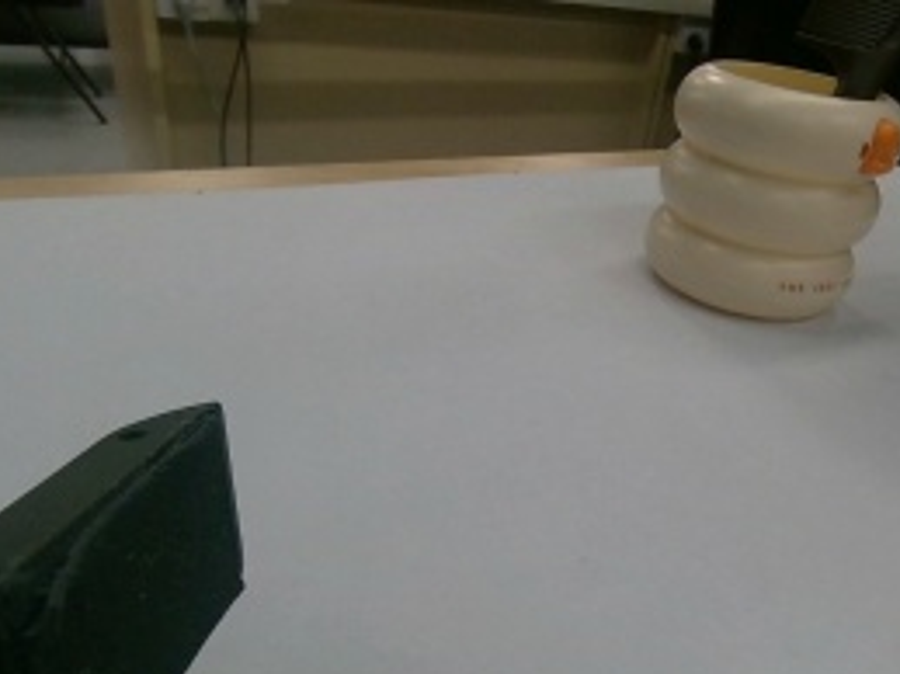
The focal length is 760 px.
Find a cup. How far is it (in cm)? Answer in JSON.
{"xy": [787, 147], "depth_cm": 30.6}
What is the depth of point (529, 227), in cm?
41.2
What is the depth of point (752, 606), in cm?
19.7
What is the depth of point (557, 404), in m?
0.267
